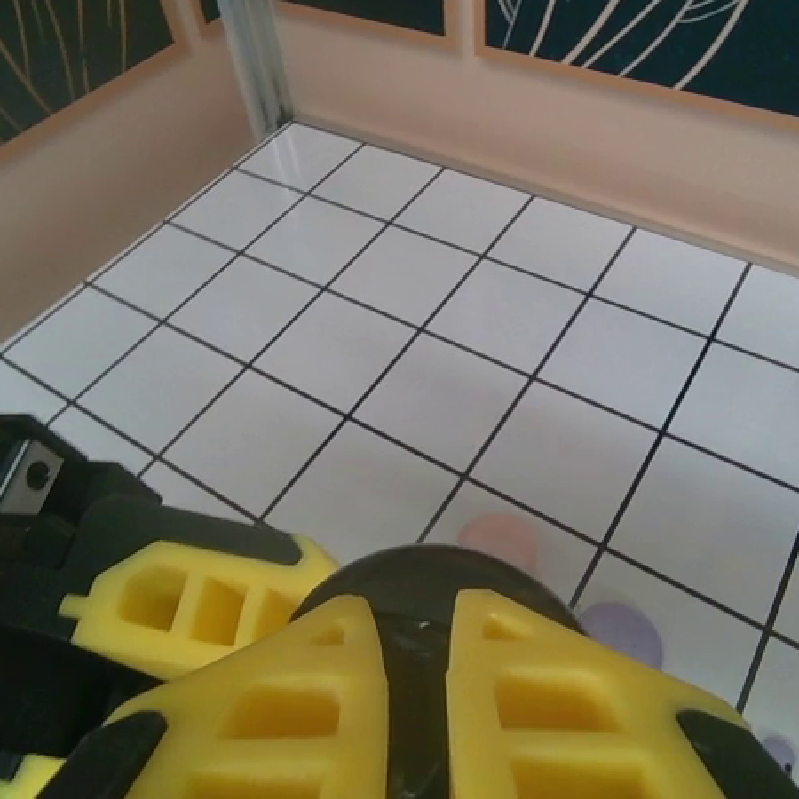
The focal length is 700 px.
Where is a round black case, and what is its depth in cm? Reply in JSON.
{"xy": [419, 572], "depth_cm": 10.3}
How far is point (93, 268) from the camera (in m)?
0.67
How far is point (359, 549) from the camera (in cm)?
45.0
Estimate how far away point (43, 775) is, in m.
0.10
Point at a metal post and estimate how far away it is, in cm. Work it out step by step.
Position in the image: (245, 36)
Edge pixels: (228, 44), (276, 31)
Apparent span = sqrt((276 - 228)^2 + (44 - 31)^2) = 50 px
True span ≈ 5.4 cm
Depth = focal length * true span / apparent span = 700 * 5.4 / 50 = 75.6 cm
